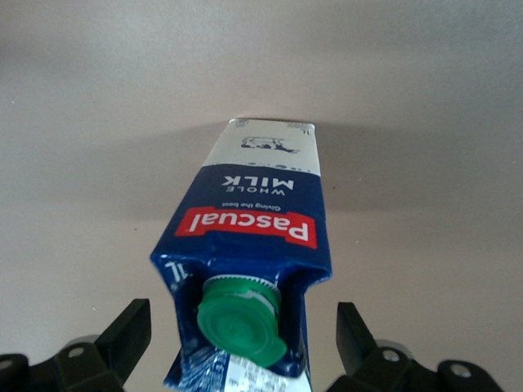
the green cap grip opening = 3 centimeters
